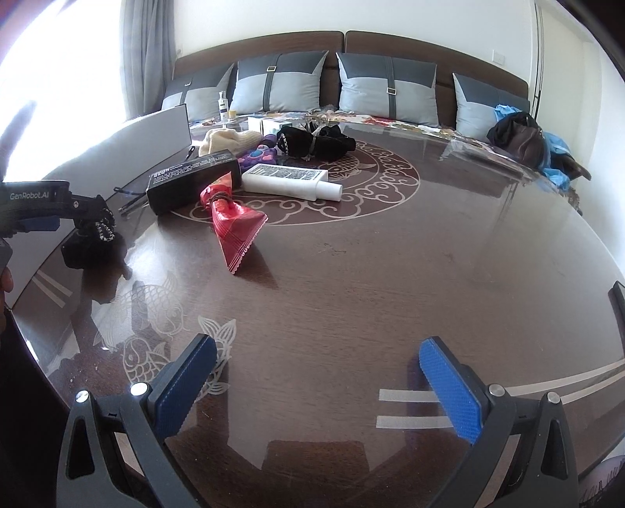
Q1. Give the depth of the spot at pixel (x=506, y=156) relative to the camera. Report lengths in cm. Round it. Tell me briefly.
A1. The depth of the spot at pixel (x=506, y=156) is 80 cm.

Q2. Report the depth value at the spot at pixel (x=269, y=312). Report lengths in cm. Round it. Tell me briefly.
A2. In camera coordinates, the spot at pixel (x=269, y=312) has a depth of 13 cm.

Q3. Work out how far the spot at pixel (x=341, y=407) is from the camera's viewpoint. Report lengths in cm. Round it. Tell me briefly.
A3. The spot at pixel (x=341, y=407) lies at roughly 9 cm from the camera.

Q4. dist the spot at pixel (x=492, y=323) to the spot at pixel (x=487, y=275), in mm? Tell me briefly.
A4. The spot at pixel (x=492, y=323) and the spot at pixel (x=487, y=275) are 47 mm apart.

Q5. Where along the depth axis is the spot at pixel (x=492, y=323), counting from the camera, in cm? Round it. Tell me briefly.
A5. The distance from the camera to the spot at pixel (x=492, y=323) is 12 cm.

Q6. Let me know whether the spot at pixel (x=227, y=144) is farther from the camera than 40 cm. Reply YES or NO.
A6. NO.

